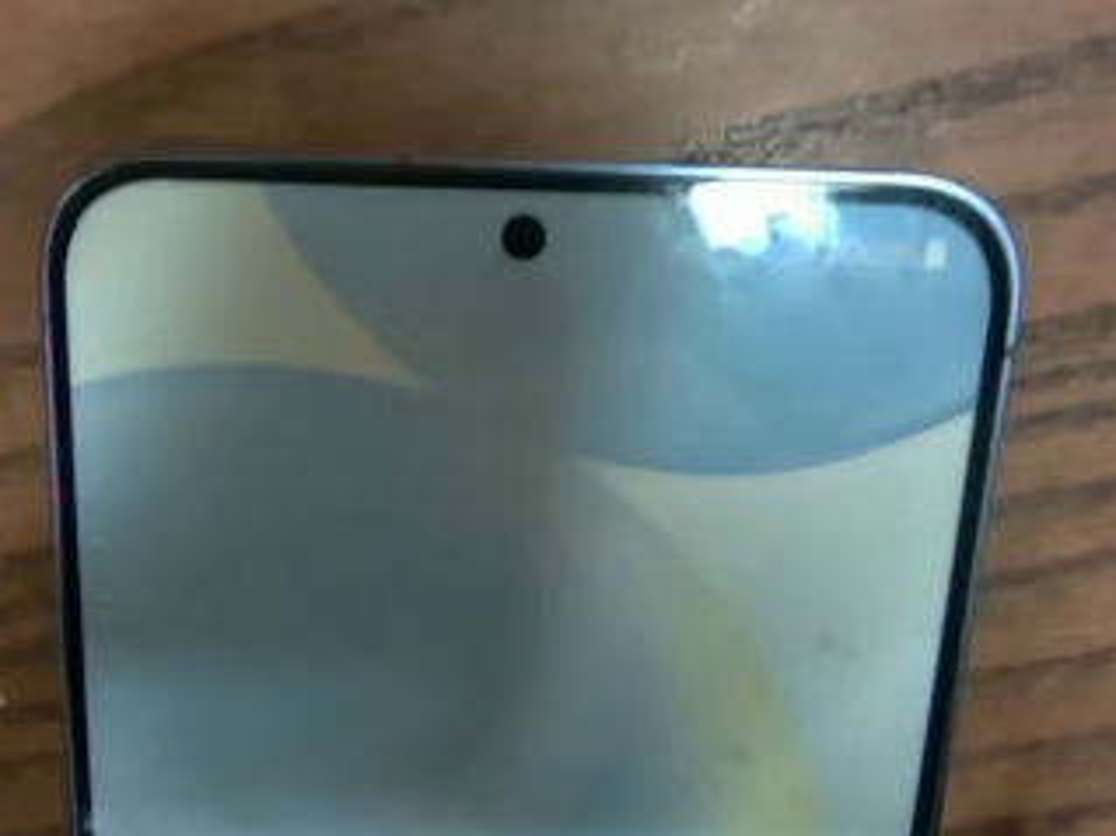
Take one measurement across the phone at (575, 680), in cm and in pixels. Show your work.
Real size ≈ 7.5 cm
Edges: (68, 680), (956, 680)
Size in the image = 956 - 68 = 888 px
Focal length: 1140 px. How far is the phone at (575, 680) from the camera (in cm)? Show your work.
Distance = focal length · real size / size in the image = 1140 · 7.5 / 888 = 9.6 cm
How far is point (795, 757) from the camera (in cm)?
9.6
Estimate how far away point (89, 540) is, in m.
0.094
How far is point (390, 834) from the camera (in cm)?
10.0
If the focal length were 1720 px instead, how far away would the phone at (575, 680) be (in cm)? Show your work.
Distance = focal length · real size / size in the image = 1720 · 7.5 / 888 = 14.5 cm
